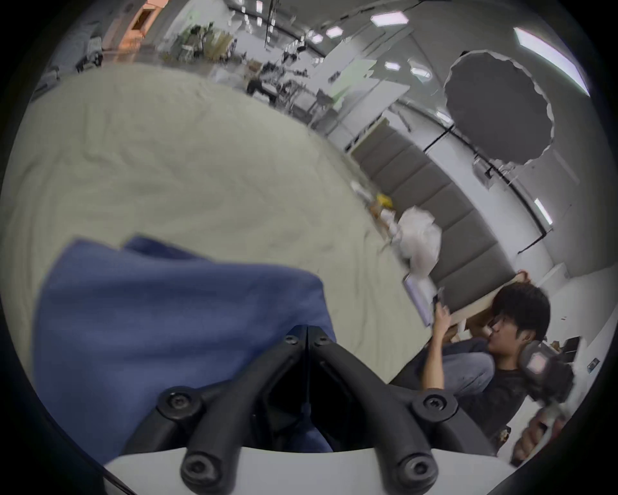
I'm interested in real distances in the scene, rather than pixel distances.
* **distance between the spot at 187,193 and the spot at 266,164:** 7.8 inches
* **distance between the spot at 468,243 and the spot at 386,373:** 24.2 inches
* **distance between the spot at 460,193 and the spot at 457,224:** 5.8 inches
